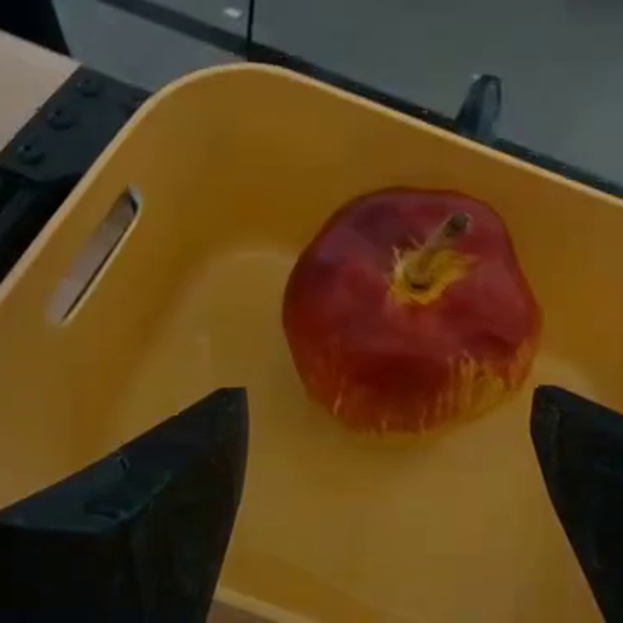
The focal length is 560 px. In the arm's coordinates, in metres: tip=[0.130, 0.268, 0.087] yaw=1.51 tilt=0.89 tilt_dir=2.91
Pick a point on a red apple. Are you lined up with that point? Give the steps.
Red apple: at (412, 312)
Where the gripper would land if lowered straight down: (320, 509)
Error right in the picture ≈ 0.010 m
Error up in the picture ≈ 0.034 m
Picture right, in the arm's axes = (cos(yaw), sin(yaw)) = (cos(1.51), sin(1.51)) = (0.061, 0.998)
Picture up, in the arm's axes = (-sin(yaw), cos(yaw)) = (-0.998, 0.061)
Move = error right * picture right + error up * picture up = 0.010 * (0.061, 0.998) + 0.034 * (-0.998, 0.061) = (-0.033, 0.012) m
Goal = tip + move = (0.130, 0.268) + (-0.033, 0.012) = (0.097, 0.280) m
Distance to move = sqrt((-0.033)^2 + 0.012^2) = 0.035 m
Lined up (within 0.02 m)? 0.035 >= 0.02, so no
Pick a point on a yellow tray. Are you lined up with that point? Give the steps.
Yellow tray: at (35, 366)
Where the gripper would land if lowered straight down: (320, 509)
Error right in the picture ≈ -0.084 m
Error up in the picture ≈ 0.023 m
Picture right, in the arm's axes = (cos(yaw), sin(yaw)) = (cos(1.51), sin(1.51)) = (0.061, 0.998)
Picture up, in the arm's axes = (-sin(yaw), cos(yaw)) = (-0.998, 0.061)
Move = error right * picture right + error up * picture up = -0.084 * (0.061, 0.998) + 0.023 * (-0.998, 0.061) = (-0.028, -0.082) m
Goal = tip + move = (0.130, 0.268) + (-0.028, -0.082) = (0.102, 0.186) m
Distance to move = sqrt((-0.028)^2 + (-0.082)^2) = 0.087 m
Lined up (within 0.02 m)? 0.087 >= 0.02, so no
